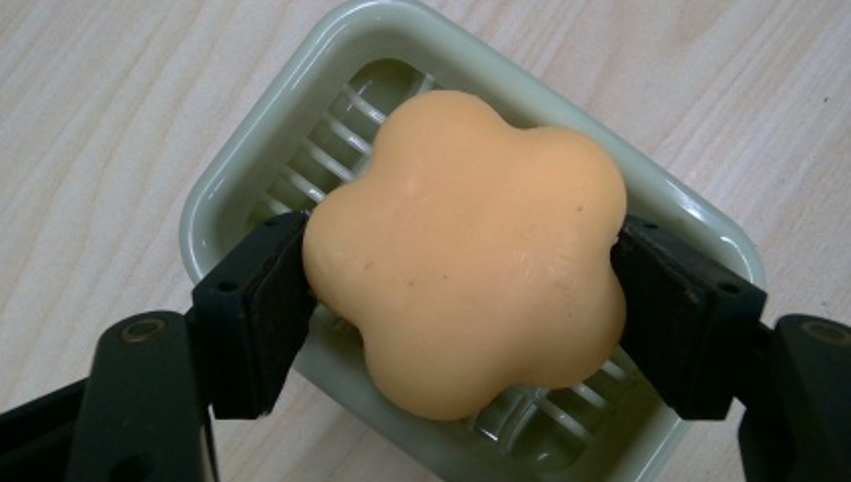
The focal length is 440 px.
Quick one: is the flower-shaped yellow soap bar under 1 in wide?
no
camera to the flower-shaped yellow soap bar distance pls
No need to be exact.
Depth: 3 in.
